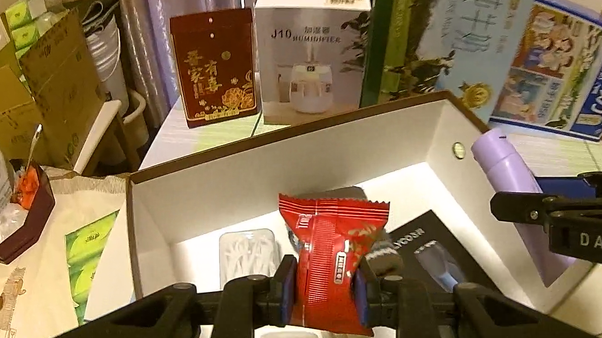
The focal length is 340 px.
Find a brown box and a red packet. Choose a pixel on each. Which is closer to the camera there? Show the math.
Brown box: pixel (212, 44), depth ≈ 37.9 cm
Red packet: pixel (336, 232), depth ≈ 14.0 cm
Depths: 14.0 < 37.9
Closer: red packet
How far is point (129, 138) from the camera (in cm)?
126.4
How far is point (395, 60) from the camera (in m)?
0.392
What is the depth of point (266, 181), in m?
0.329
